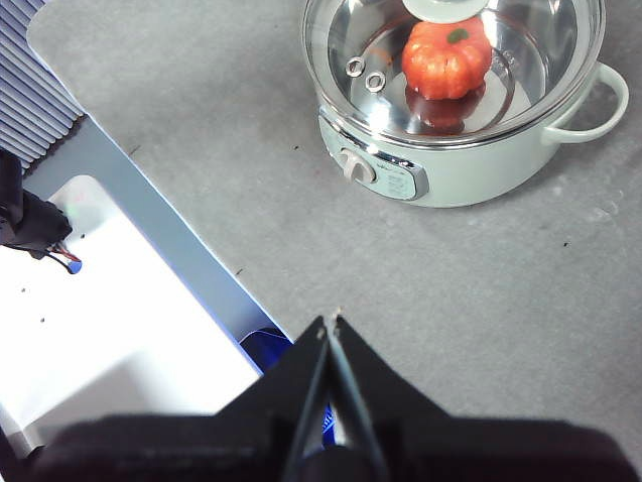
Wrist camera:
please estimate depth for the surface at (383, 348)
Measure in centimeters. Leave out the unit.
43.7
please estimate depth for the surface at (19, 82)
Measure in centimeters. Leave out the unit.
141.1
please estimate depth for the surface at (584, 274)
Measure in centimeters. Leave out the unit.
41.8
please estimate depth for the surface at (531, 416)
Measure in centimeters. Leave out the unit.
39.1
